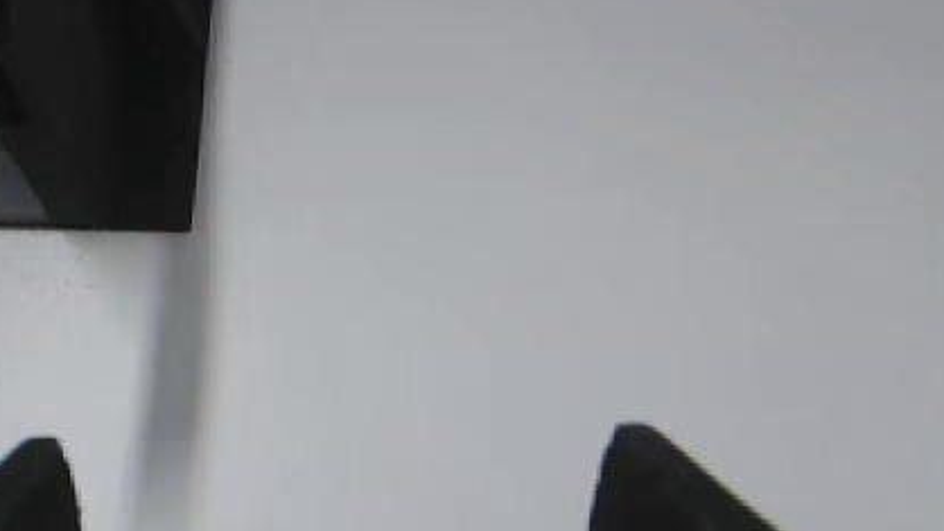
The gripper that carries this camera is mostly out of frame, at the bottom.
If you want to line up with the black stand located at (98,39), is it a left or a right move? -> left
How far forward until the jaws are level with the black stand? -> about 10.9 in
